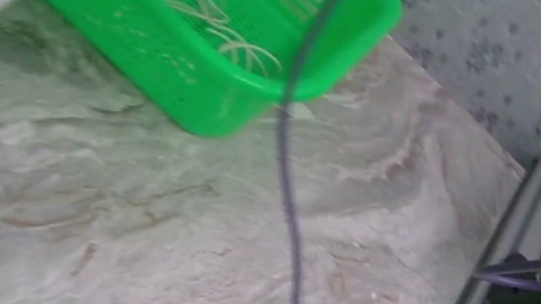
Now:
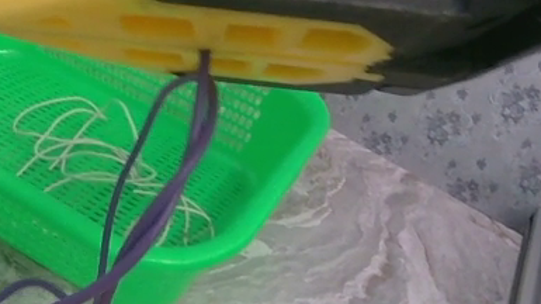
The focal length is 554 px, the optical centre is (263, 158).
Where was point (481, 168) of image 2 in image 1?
[506, 103]
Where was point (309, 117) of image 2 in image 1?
[382, 5]
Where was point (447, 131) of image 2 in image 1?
[487, 61]
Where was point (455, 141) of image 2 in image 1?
[491, 72]
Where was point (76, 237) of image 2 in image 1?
[184, 44]
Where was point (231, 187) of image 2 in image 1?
[288, 53]
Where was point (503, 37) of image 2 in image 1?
moved
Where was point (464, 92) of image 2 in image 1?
[515, 26]
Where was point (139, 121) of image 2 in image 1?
out of view
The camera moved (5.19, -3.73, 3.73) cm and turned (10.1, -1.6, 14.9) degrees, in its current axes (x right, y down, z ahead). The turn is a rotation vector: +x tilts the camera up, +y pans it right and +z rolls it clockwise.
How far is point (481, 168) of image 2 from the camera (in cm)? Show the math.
In image 1: (506, 103)
Lens distortion: small
Corrected for the turn = (506, 103) rotated by (-10.1, 1.6, -14.9) degrees = (512, 137)
Parallax in x = 512 − 481 = 31 px
Pixels from centre = 512 − 263 = 249 px
Depth = (focal length × move right − pixels from centre × move ahead) / parallax = (554 × 5.19 − 249 × 3.73) / 31 = (2875.26 − 928.77) / 31 = 1946.49 / 31 = 62.8 cm
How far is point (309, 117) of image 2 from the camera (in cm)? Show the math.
In image 1: (382, 5)
Lens distortion: small
Corrected for the turn = (382, 5) rotated by (-10.1, 1.6, -14.9) degrees = (364, 78)
Parallax in x = 364 − 309 = 55 px
Pixels from centre = 364 − 263 = 101 px
Depth = (focal length × move right − pixels from centre × move ahead) / parallax = (554 × 5.19 − 101 × 3.73) / 55 = (2875.26 − 376.73) / 55 = 2498.53 / 55 = 45.4 cm
